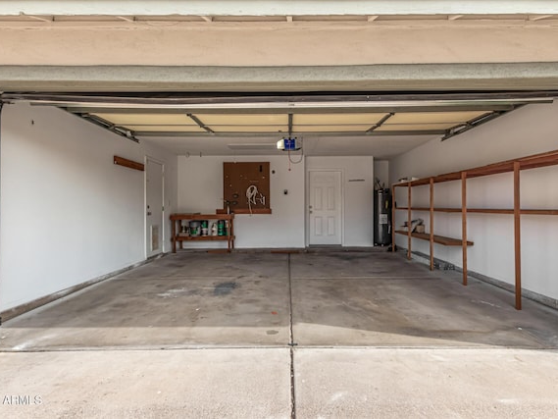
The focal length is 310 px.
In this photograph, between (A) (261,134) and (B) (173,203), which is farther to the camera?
(B) (173,203)

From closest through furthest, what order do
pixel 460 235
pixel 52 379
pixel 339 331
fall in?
pixel 52 379 → pixel 339 331 → pixel 460 235

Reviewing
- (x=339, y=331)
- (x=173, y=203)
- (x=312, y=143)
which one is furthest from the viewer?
(x=173, y=203)

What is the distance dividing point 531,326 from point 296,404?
2.40m

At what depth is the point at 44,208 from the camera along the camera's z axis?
354 centimetres

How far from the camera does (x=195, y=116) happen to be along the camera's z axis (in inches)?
153

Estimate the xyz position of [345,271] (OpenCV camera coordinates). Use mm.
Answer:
(1133, 1045, 5129)

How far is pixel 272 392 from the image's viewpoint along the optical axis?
1.81 metres

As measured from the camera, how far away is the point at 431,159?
589 cm

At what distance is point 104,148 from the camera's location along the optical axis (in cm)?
467

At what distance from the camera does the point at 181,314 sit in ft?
10.3

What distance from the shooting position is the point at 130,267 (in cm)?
541

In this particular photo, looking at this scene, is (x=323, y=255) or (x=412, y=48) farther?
(x=323, y=255)

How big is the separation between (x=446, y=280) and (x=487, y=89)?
2879 millimetres

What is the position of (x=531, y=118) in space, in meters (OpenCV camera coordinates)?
(2.90, -1.05, 3.43)

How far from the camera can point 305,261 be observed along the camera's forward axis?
6.11 meters

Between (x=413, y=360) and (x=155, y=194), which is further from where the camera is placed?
(x=155, y=194)

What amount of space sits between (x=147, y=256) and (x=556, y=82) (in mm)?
6364

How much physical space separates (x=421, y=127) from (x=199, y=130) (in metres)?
3.39

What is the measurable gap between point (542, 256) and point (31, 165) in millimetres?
5676

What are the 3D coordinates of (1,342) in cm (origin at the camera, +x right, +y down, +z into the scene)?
(-224, 108, 252)

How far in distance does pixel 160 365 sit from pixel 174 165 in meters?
6.07

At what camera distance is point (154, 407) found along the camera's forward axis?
1693 mm
